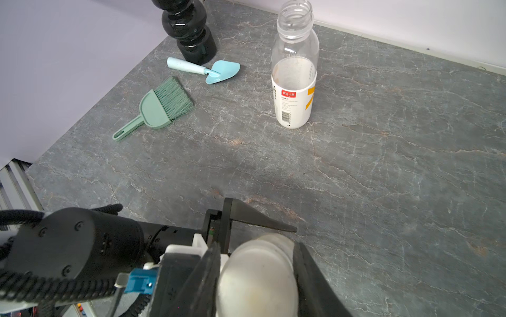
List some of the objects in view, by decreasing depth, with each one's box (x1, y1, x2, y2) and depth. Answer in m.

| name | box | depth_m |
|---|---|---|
| light blue trowel | [167, 57, 240, 84] | 0.430 |
| green hand brush | [113, 77, 194, 141] | 0.422 |
| black glossy vase | [152, 0, 217, 65] | 0.381 |
| clear plastic bottle | [271, 0, 319, 129] | 0.218 |

